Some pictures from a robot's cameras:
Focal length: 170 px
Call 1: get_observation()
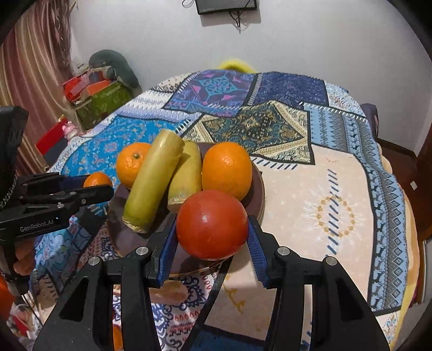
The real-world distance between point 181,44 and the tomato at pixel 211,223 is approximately 54 inches.
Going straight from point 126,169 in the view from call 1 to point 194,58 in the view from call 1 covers 49 inches.
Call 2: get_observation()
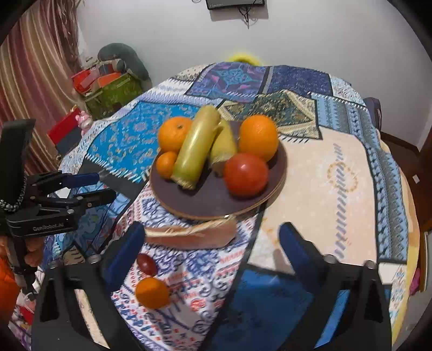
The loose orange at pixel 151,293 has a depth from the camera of 5 inches.
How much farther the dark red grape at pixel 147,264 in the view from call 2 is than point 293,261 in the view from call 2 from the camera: 3 inches.
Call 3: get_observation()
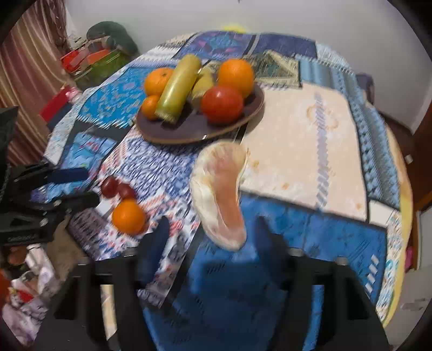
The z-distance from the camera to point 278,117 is 8 inches.
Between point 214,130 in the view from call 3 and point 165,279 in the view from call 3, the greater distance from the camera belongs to point 214,130 in the view from call 3.
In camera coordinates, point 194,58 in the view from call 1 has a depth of 40 inches.
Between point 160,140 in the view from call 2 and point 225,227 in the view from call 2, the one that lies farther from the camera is point 160,140 in the view from call 2.
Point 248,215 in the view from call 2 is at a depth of 7 inches.
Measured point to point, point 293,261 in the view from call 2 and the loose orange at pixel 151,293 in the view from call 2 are 5 inches apart.
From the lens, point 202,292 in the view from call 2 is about 5 inches away.
